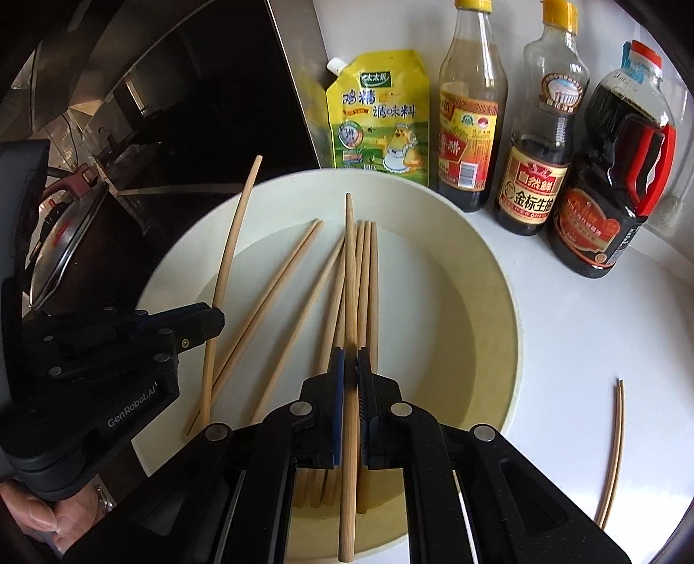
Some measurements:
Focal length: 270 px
- Find the depth of point x=350, y=350. (in millimetres) Roughly is fine. Don't use digits.
- One hundred twenty-seven millimetres
- Please tell me the depth of point x=395, y=448 as seen from the camera. (in millimetres) Roughly is fine. Don't use digits.
- Sixty-eight millimetres
- What's the depth to point x=502, y=285 in millimetres? Roughly is fine. Don't use digits.
- One hundred thirty-eight millimetres
- Quick one: point x=496, y=437 nearer the lens than point x=296, y=346? Return a boolean.
- True
- Compute the depth of point x=138, y=201 in camera coordinates. (in millimetres) Roughly is fine. Don't use digits.
- Four hundred ninety-eight millimetres
- Checking: how far is point x=293, y=437 from my camera right now in millimetres? Roughly is fine. Don't use digits.
- Sixty-eight millimetres
